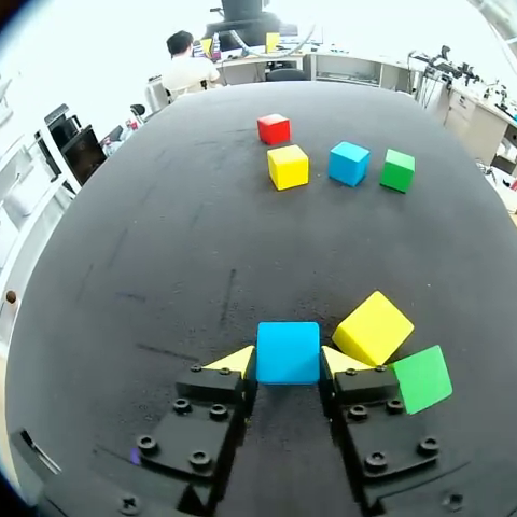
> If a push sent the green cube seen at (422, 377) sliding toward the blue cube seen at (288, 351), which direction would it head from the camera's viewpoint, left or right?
Left
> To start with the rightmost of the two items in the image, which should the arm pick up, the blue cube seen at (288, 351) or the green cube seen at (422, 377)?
The green cube
